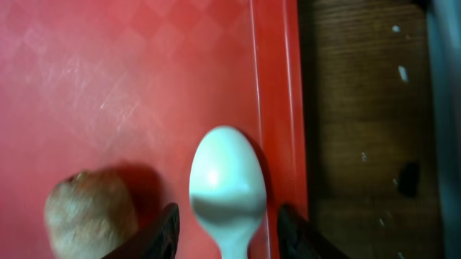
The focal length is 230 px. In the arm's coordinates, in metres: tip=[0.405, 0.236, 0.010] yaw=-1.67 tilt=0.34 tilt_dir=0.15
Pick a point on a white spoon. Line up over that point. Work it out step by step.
White spoon: at (227, 176)
Where the gripper would land: (228, 210)
Gap right in the image ≈ 0.000 m
Gap up in the image ≈ 0.015 m
Image right, in the arm's axes = (cos(yaw), sin(yaw)) = (cos(-1.67), sin(-1.67)) = (-0.099, -0.995)
Image up, in the arm's axes = (-sin(yaw), cos(yaw)) = (0.995, -0.099)
Move = gap right × image right + gap up × image up = 0.000 × (-0.099, -0.995) + 0.015 × (0.995, -0.099) = (0.015, -0.001) m
Target = tip + move = (0.405, 0.236) + (0.015, -0.001) = (0.420, 0.235) m
Length of the move = √(0.015² + (-0.001)²) = 0.015 m
Lined up before moving (within 0.02 m)? 0.015 < 0.02, so yes
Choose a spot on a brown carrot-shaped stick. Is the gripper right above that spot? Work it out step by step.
Brown carrot-shaped stick: at (90, 211)
Where the gripper would land: (228, 210)
Gap right in the image ≈ -0.050 m
Gap up in the image ≈ 0.005 m
Image right, in the arm's axes = (cos(yaw), sin(yaw)) = (cos(-1.67), sin(-1.67)) = (-0.099, -0.995)
Image up, in the arm's axes = (-sin(yaw), cos(yaw)) = (0.995, -0.099)
Move = gap right × image right + gap up × image up = -0.050 × (-0.099, -0.995) + 0.005 × (0.995, -0.099) = (0.010, 0.049) m
Target = tip + move = (0.405, 0.236) + (0.010, 0.049) = (0.415, 0.285) m
Length of the move = √(0.010² + 0.049²) = 0.050 m
Lined up (within 0.02 m)? 0.050 ≥ 0.02, so no
